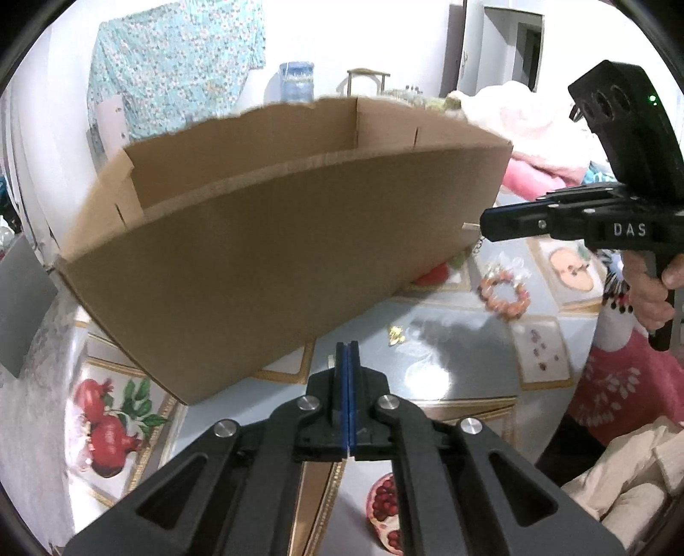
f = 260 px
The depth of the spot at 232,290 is 8.6 cm.
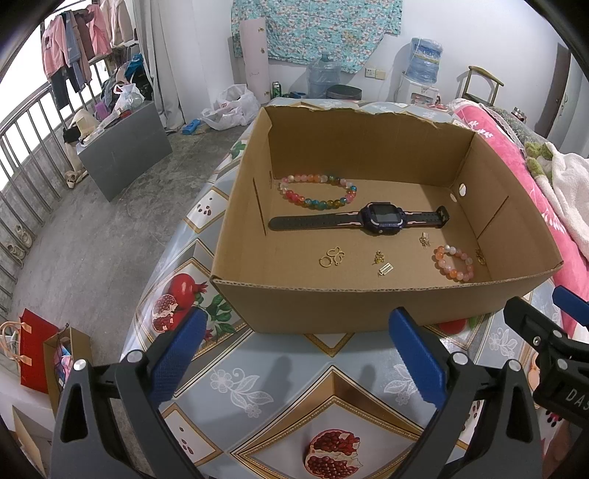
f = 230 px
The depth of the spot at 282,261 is 21.0 cm.
